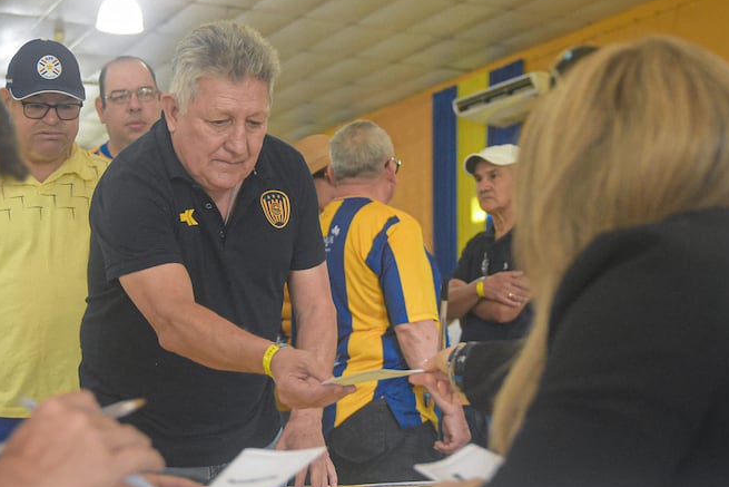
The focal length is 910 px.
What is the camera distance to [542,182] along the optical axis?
1.02 metres

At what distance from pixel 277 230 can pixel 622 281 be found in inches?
55.9

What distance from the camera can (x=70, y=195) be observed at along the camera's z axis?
264 cm

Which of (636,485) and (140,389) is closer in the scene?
(636,485)

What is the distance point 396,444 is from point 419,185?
7.38m

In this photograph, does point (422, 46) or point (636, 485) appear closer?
point (636, 485)

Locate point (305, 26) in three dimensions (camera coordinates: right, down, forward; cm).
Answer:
(-50, -186, 783)

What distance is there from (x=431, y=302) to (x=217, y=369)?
1.20m

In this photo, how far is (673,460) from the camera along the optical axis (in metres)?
0.83

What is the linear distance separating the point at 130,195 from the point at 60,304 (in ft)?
2.28

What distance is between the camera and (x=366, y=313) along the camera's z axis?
3.14 meters

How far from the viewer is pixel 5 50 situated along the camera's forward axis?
27.7ft

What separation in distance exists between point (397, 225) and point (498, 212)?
107cm

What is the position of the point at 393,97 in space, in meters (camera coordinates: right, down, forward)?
(0.33, -1.65, 10.38)

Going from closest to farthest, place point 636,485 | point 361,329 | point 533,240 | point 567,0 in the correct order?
point 636,485 < point 533,240 < point 361,329 < point 567,0

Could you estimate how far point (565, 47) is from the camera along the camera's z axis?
8.06 meters

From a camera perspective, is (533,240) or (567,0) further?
(567,0)

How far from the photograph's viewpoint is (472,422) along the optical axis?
12.1ft

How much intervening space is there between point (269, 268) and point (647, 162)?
4.51 feet

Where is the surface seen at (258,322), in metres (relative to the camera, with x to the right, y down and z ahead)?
(-0.25, 0.19, 2.20)

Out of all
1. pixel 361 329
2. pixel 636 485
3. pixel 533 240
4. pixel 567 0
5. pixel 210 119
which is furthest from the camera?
pixel 567 0

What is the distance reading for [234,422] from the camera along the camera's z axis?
7.04ft

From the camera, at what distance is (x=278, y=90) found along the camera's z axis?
996 centimetres
